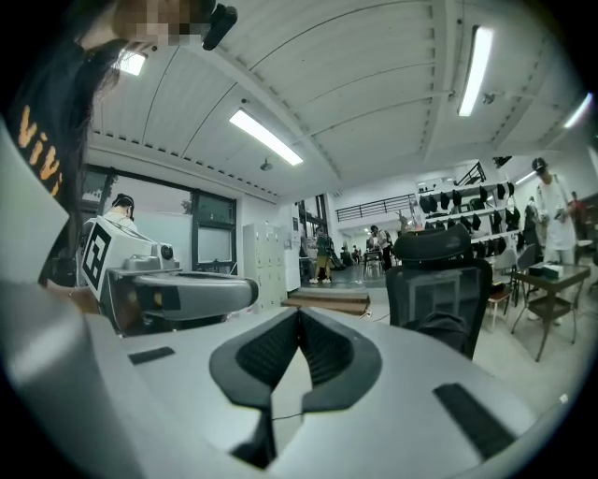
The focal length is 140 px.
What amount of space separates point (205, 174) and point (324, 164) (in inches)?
87.86

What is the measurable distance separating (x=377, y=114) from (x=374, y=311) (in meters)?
3.10

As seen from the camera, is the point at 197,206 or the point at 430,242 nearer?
the point at 430,242

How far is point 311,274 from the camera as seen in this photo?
459.9 centimetres

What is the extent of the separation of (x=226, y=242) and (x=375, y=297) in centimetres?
350.4

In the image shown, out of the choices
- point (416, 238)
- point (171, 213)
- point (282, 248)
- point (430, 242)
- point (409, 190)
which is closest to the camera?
point (430, 242)

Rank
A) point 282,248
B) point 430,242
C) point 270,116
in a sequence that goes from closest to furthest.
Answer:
point 430,242
point 270,116
point 282,248

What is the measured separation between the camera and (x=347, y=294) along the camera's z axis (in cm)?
283.4

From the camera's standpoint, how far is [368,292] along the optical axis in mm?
2829

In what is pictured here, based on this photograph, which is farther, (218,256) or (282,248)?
(282,248)

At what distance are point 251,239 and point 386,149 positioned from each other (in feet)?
10.19

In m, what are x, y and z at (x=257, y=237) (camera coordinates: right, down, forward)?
(-0.827, 0.018, 2.750)

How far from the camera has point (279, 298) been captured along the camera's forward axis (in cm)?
302.8

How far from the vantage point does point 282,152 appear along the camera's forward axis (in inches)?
68.80

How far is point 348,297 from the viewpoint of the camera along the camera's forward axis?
8.592 ft

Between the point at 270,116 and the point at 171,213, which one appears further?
the point at 171,213

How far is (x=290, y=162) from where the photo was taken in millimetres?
1973

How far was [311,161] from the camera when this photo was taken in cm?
249.8

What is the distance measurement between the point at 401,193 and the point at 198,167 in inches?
289.26

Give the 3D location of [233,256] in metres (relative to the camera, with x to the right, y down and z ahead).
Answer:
(-1.488, 0.465, 3.012)

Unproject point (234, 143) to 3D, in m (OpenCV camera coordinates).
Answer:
(-0.975, -1.414, 1.824)

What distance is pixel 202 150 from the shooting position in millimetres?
1795

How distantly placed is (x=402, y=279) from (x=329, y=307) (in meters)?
2.21
